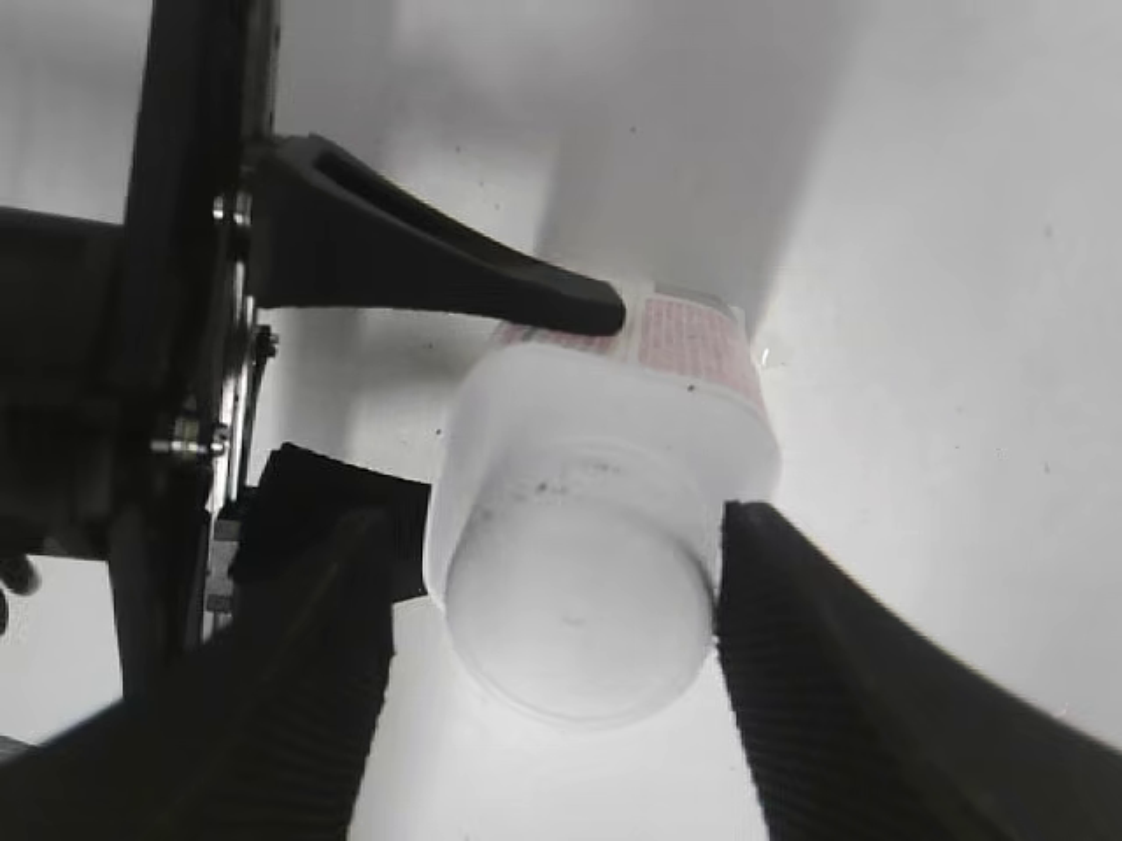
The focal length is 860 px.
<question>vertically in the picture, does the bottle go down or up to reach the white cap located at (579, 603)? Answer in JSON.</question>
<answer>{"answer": "down"}</answer>
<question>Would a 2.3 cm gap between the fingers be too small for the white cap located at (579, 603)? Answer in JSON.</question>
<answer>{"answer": true}</answer>
